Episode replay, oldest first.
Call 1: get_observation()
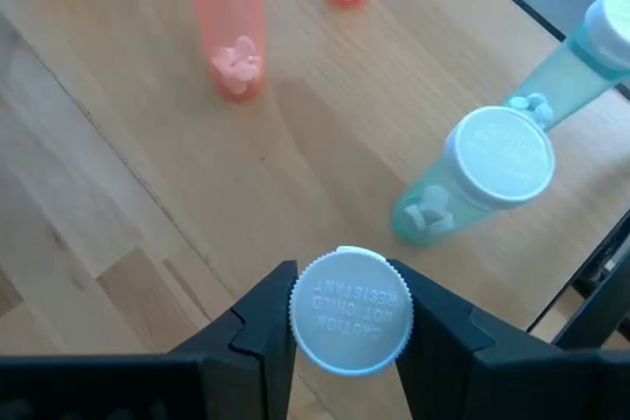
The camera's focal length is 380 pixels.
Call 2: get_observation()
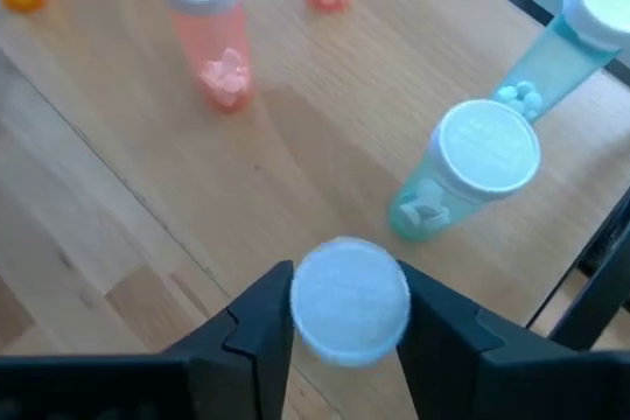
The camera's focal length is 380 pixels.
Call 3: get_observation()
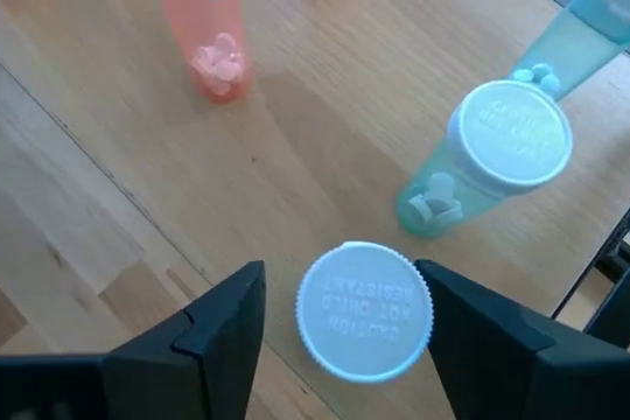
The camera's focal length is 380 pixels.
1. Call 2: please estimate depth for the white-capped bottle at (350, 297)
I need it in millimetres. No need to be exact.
80 mm
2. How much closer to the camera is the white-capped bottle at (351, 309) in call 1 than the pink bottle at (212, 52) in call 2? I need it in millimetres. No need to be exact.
58 mm
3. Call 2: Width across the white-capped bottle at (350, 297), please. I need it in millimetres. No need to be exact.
26 mm
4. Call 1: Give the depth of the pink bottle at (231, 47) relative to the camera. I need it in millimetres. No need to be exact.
147 mm
